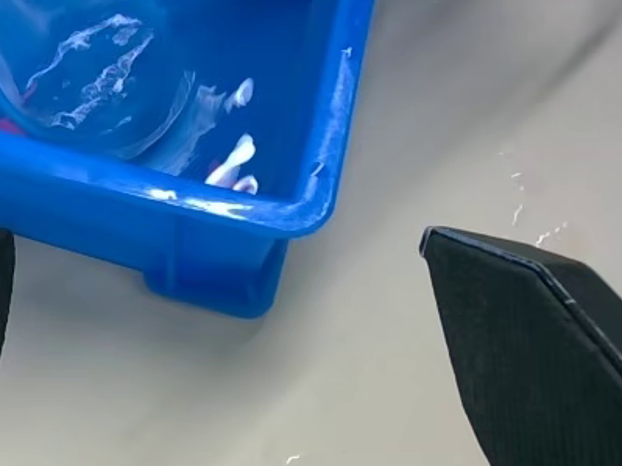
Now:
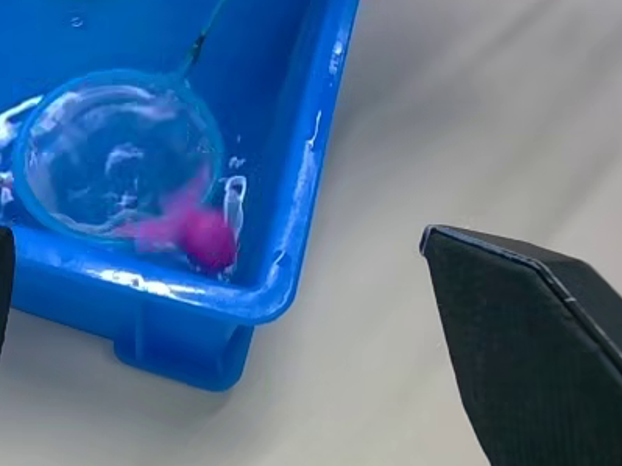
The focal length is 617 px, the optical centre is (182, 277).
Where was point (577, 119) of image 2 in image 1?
[617, 38]
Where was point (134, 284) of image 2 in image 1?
[170, 200]
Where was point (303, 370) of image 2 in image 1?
[333, 298]
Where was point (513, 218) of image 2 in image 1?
[549, 143]
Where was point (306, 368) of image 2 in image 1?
[336, 296]
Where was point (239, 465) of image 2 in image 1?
[271, 392]
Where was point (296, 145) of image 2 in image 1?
[328, 58]
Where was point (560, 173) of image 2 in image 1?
[598, 95]
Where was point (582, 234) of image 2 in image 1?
[621, 157]
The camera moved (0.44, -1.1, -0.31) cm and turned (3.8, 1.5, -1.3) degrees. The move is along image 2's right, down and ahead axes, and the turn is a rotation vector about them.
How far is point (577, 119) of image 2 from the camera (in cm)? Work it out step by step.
In image 1: (617, 38)
Lens distortion: too large to triangulate
Depth by eye ≈ 31.3 cm
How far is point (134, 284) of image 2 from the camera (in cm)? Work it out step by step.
In image 1: (170, 200)
Lens distortion: small
Without the rotation = (170, 200) rotated by (-3.8, -1.5, 1.3) degrees = (155, 241)
Shift in y = 241 − 284 = -43 px
Pixels from centre = 241 − 277 = -36 px
Depth = (focal length × move down − pixels from centre × move ahead) / shift = (617 × (-1.1) − (-36) × (-0.31)) / (-43) = (-678.7 − 11.16) / (-43) = -689.86 / (-43) = 16.0 cm
